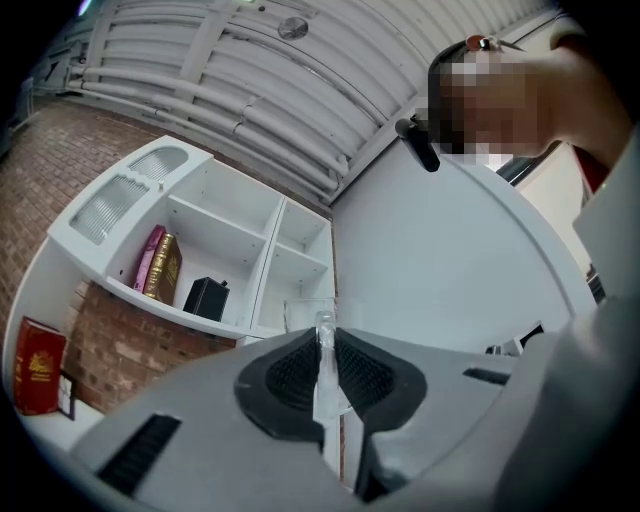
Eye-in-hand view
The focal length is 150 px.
The straight-line distance between point (186, 245) and the black box at (206, 298) is 35.7 cm.
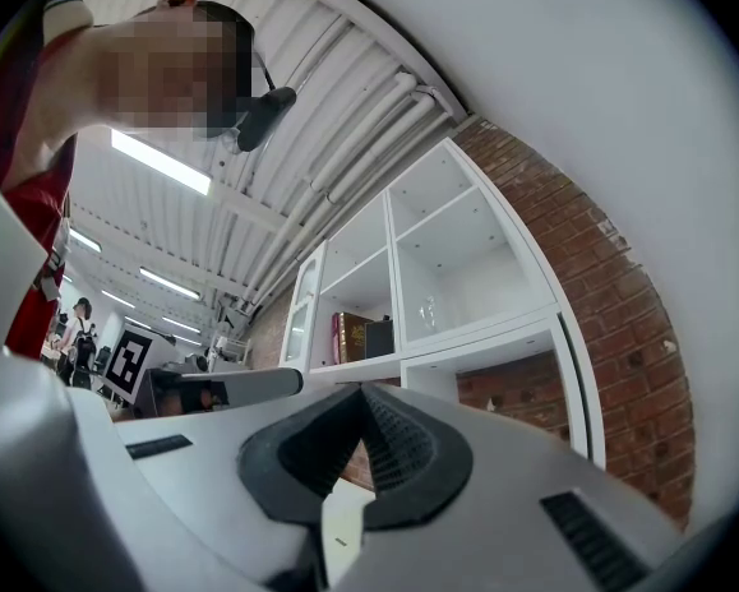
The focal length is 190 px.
The straight-line distance between point (359, 387) and point (204, 393) is 13.2 cm.
